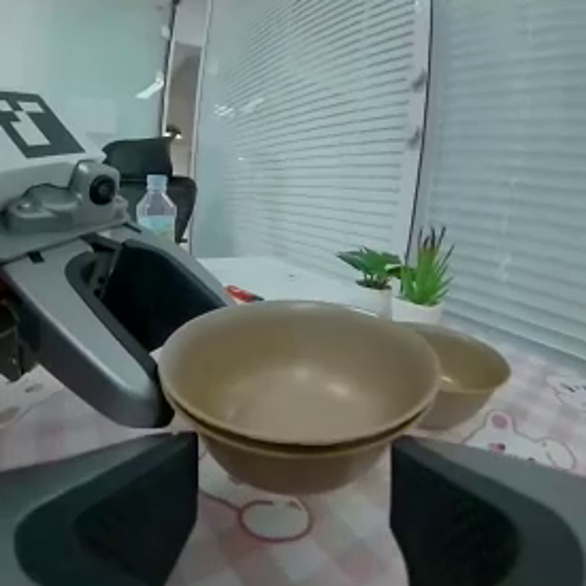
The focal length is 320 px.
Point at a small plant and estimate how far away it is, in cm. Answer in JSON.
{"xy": [425, 280], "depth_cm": 36.4}
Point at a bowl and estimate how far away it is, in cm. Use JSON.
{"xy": [476, 371], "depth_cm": 24.6}
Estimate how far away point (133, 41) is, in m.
1.65
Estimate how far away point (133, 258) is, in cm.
18.6
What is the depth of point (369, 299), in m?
0.43
